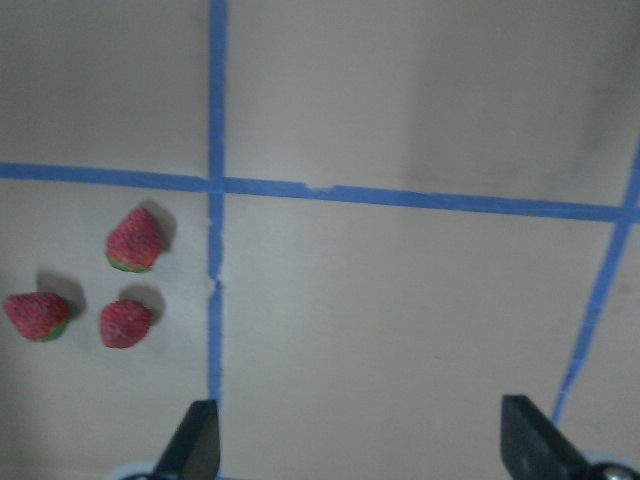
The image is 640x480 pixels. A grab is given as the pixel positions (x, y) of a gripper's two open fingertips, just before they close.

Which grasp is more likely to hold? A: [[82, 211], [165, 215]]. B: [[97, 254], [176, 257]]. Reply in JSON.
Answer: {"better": "B", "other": "slips"}

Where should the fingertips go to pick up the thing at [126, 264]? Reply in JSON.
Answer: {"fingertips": [[96, 242], [174, 242]]}

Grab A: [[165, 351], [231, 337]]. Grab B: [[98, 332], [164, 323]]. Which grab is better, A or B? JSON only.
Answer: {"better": "B", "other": "misses"}

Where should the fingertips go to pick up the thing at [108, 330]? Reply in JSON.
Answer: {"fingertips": [[93, 296], [160, 343]]}

